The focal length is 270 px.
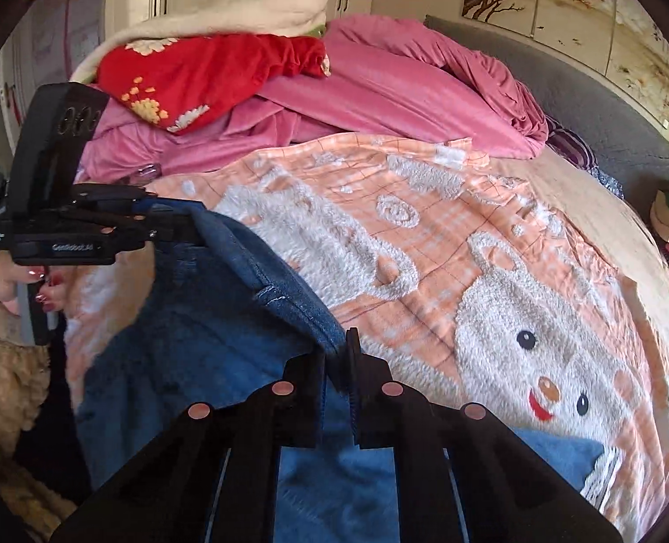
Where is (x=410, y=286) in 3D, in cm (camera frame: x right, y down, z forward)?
(7.3, 1.5, 25.2)

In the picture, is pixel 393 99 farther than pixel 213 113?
Yes

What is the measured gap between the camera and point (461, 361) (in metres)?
0.208

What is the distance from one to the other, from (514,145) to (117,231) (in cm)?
90.6

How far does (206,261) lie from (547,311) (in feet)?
1.142

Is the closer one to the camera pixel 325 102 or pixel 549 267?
pixel 549 267

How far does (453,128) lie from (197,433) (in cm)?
67.2

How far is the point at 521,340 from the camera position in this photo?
0.227 meters

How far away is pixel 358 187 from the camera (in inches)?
15.56

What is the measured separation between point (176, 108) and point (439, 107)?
0.536 meters

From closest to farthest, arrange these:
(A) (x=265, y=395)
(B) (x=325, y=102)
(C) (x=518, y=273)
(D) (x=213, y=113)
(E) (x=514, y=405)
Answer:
(A) (x=265, y=395), (E) (x=514, y=405), (C) (x=518, y=273), (D) (x=213, y=113), (B) (x=325, y=102)

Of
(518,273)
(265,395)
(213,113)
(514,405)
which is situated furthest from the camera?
(213,113)

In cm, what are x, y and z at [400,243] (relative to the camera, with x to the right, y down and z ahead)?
(7.6, -3.2, 30.4)

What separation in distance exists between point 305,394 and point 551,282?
1.242 feet

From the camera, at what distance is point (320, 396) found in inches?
2.98

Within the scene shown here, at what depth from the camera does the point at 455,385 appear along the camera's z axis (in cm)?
19.4

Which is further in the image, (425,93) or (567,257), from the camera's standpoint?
(425,93)

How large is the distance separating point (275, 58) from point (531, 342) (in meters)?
0.574

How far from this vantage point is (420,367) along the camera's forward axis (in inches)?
8.11

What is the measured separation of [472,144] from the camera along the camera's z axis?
0.549m

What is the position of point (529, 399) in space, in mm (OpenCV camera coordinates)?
(183, 122, 183)

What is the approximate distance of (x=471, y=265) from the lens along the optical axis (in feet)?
0.962

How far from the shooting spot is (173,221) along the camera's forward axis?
0.480 ft
